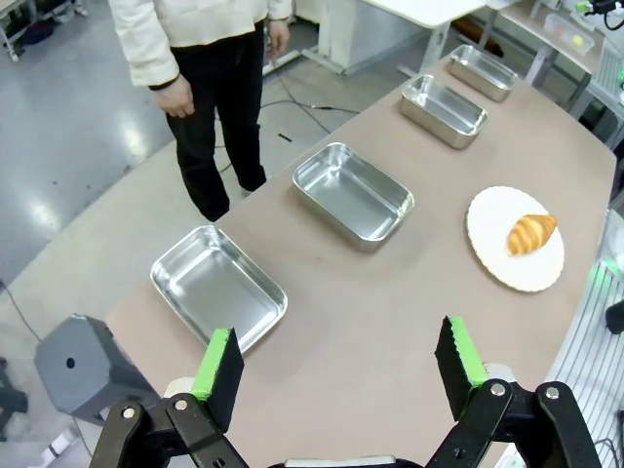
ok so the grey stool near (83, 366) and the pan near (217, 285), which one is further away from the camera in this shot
The grey stool
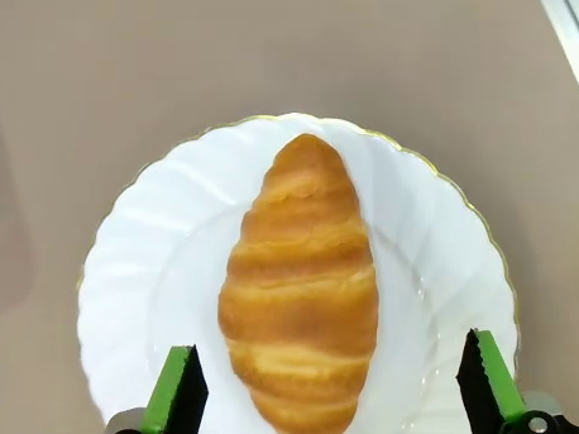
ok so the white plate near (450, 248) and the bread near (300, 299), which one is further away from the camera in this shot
The white plate
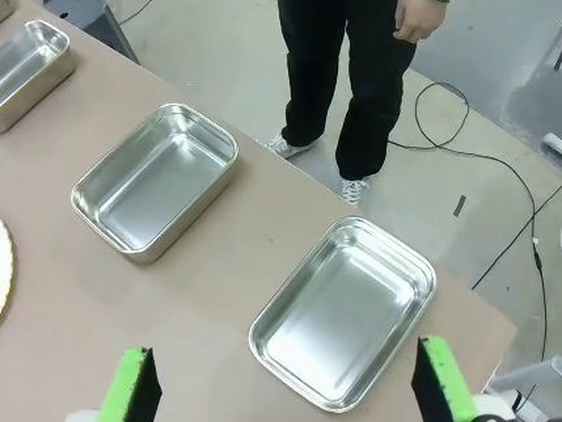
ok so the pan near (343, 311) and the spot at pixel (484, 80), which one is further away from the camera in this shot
The spot at pixel (484, 80)
